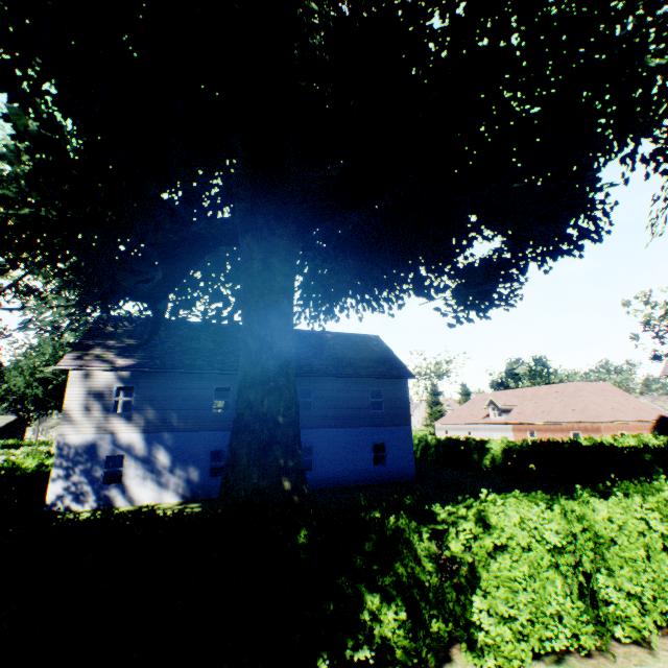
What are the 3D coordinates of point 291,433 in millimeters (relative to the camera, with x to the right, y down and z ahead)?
(-1096, 2583, 8656)

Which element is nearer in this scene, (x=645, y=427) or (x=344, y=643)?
(x=344, y=643)

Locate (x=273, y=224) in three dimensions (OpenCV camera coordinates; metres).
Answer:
(-1.65, -3.01, 9.20)

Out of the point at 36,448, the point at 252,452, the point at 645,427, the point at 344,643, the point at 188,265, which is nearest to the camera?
the point at 344,643

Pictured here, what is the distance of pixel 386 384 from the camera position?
23359mm

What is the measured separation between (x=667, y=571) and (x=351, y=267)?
33.7 ft

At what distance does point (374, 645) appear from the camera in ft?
16.3

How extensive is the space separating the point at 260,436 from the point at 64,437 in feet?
47.3

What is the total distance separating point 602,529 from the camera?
236 inches

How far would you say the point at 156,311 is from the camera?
1311 cm

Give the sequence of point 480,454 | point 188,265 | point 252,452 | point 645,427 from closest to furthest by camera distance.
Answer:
point 252,452
point 188,265
point 480,454
point 645,427

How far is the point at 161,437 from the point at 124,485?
2694 mm

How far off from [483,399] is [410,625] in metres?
49.1

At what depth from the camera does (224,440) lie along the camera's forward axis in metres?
19.0

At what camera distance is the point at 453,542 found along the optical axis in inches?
223

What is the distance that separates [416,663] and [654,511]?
527 centimetres

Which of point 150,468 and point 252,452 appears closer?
point 252,452

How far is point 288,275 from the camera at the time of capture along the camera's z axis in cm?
945

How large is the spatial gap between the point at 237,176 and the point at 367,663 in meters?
10.7

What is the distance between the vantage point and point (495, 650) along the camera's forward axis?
202 inches

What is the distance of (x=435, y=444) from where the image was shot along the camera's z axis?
33.4 m

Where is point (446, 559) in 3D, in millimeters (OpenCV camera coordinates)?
(2008, 4044, 5977)
